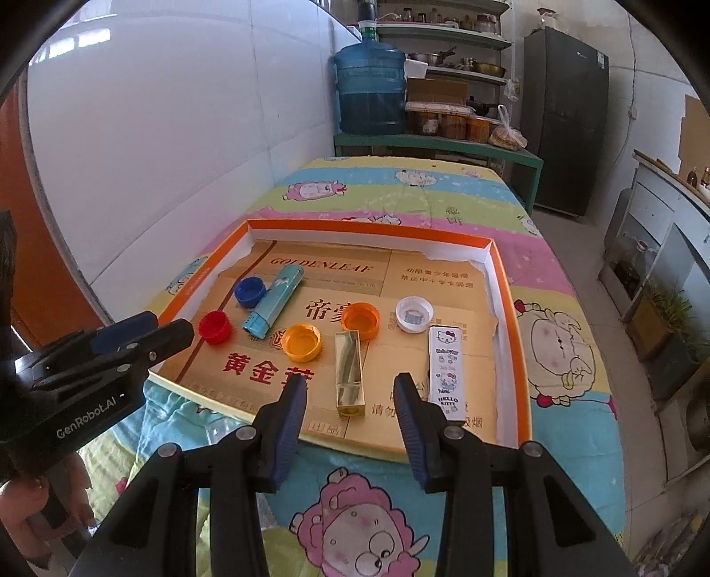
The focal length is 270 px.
What is the depth value of the spot at pixel (330,280)?
a) 0.400 metres
b) 0.269 metres
b
What is the depth value of the spot at pixel (370,408)?
a) 0.093 metres
b) 0.178 metres
b
What is the depth value of the spot at pixel (163,345)?
a) 0.201 metres
b) 0.129 metres
b
What is the depth value of the spot at pixel (424,472)?
a) 0.033 metres
b) 0.067 metres
b
What is the depth value of the spot at pixel (289,382)?
a) 0.057 metres
b) 0.225 metres
c) 0.029 metres
d) 0.113 metres
d
What is the depth value of the spot at pixel (442,350)?
a) 0.192 metres
b) 0.385 metres
c) 0.096 metres
a
